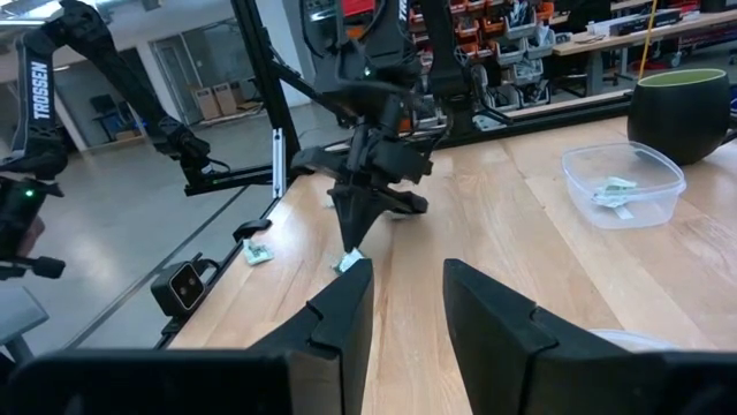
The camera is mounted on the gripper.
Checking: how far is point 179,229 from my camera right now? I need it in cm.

289.1 centimeters

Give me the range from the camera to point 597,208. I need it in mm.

414 millimeters

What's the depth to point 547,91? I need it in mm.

2010 millimeters

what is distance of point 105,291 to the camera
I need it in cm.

229.0 centimeters

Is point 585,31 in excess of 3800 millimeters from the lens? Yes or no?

no

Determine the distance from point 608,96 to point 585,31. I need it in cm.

189.9 centimeters

